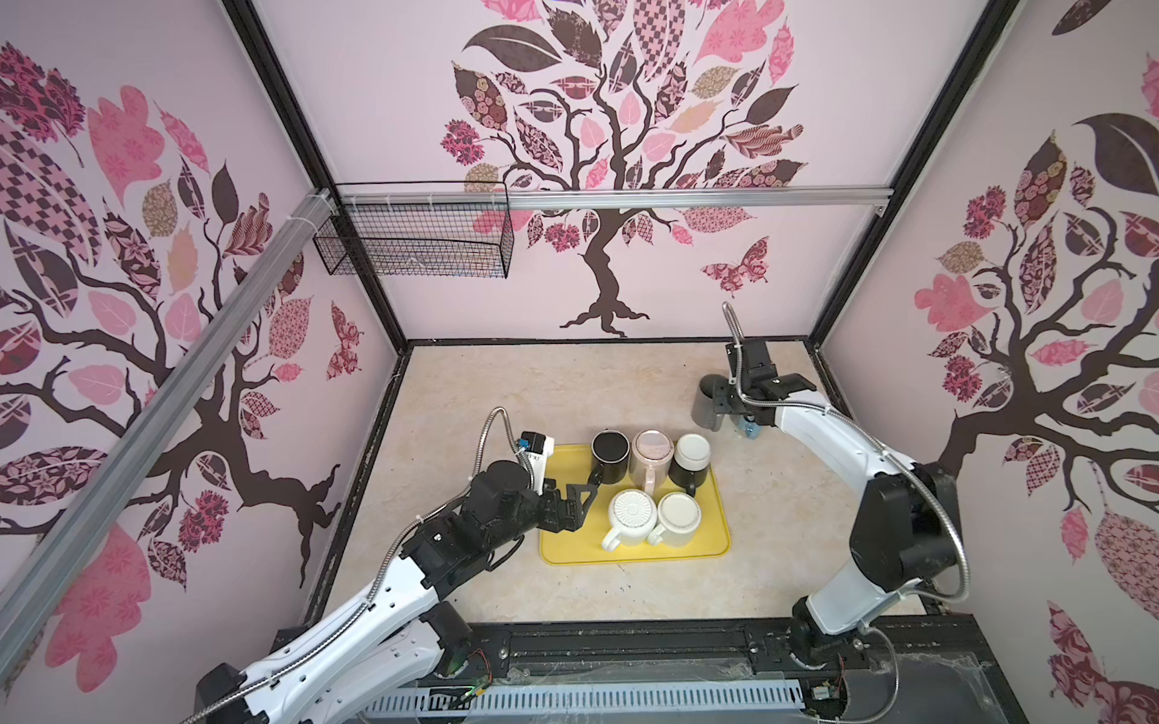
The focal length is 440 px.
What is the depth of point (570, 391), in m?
1.12
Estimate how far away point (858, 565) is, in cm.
51.1
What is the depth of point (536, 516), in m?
0.64
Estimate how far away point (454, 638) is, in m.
0.65
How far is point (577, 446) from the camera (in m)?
1.02
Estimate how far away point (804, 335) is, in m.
1.26
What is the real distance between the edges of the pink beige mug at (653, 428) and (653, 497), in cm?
13.8
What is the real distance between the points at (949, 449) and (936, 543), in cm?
47.2
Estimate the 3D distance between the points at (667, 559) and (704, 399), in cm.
34.6
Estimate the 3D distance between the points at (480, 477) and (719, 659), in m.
0.54
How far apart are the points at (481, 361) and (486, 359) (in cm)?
1.6
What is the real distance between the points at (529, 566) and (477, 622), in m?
0.13
